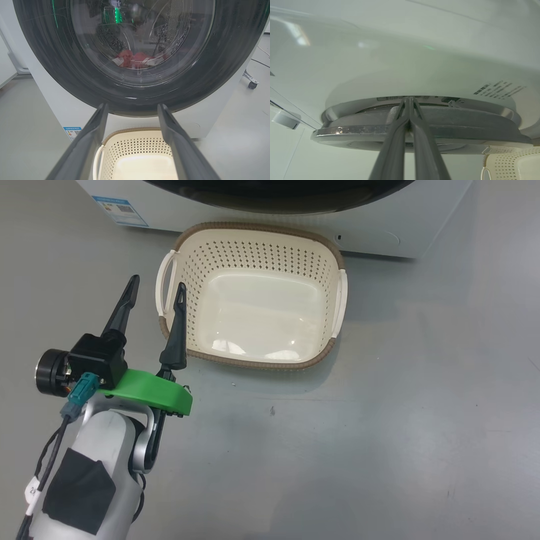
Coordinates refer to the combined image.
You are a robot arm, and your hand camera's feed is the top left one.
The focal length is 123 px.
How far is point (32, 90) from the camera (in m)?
0.86
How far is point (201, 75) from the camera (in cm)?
29.1
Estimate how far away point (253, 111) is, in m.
0.69
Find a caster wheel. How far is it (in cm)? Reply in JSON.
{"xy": [251, 83], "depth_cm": 85.0}
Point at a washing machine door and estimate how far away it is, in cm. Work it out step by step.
Location: (49, 61)
Edges: (36, 57), (246, 57)
Size in the image = 246 - 36 = 210 px
Physical size ≈ 44.4 cm
Distance = focal length * physical size / size in the image = 123 * 44.4 / 210 = 26.0 cm
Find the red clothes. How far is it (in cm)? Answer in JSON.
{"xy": [135, 60], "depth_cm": 38.3}
